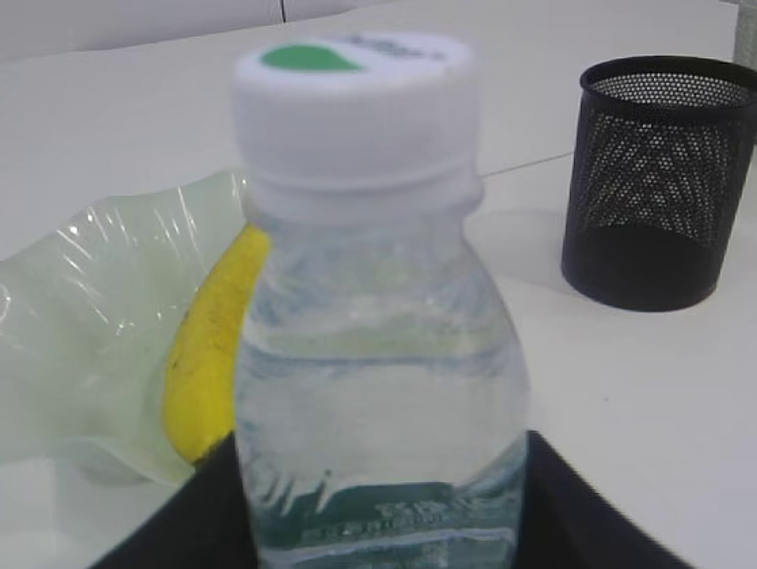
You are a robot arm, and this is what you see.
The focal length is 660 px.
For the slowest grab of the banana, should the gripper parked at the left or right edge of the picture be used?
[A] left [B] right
B
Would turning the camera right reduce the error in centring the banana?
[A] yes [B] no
B
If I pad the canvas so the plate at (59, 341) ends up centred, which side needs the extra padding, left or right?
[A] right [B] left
B
